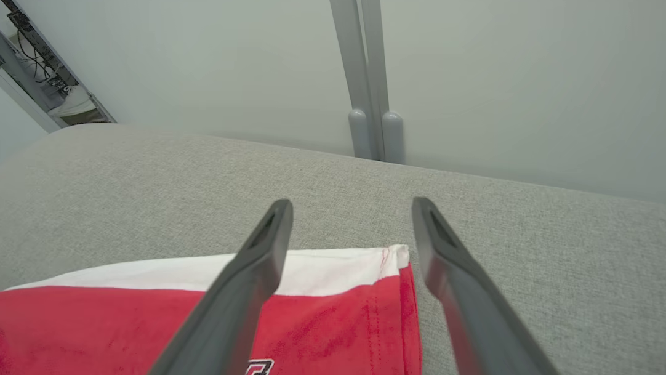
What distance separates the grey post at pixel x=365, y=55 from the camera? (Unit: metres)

~0.499 m.

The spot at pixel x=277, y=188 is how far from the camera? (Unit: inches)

~11.7 in.

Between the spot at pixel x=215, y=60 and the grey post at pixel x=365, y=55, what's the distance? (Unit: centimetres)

~35.3 cm.

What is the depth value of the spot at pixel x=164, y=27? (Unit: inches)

~25.6 in.

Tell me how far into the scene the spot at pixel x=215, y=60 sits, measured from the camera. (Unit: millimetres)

~659 mm.

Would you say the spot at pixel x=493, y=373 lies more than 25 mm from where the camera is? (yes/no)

Yes.

